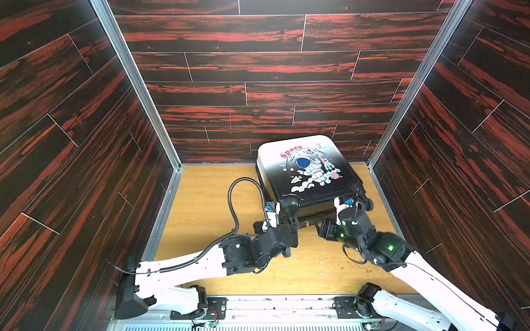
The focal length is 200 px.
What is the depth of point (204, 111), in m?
0.975
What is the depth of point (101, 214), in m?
0.693
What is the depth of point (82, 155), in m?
0.618
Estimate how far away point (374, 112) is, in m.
0.994
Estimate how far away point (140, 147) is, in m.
0.906
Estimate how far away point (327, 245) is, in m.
0.910
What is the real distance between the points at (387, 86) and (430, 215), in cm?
57.4
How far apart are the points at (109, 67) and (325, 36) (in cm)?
79.6
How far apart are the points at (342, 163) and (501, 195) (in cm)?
49.0
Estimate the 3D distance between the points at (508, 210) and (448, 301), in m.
0.365
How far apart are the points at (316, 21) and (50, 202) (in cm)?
97.8
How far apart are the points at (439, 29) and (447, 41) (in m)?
0.054
